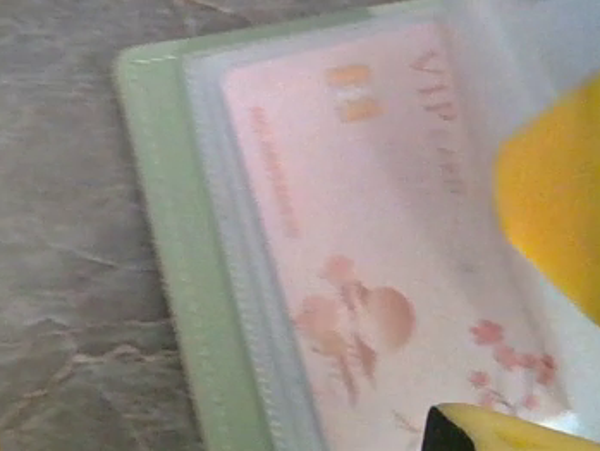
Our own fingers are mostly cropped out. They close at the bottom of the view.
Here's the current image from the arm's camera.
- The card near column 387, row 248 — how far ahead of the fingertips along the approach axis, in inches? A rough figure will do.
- around 2 in
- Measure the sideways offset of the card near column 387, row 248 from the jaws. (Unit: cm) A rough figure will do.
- right by 4 cm
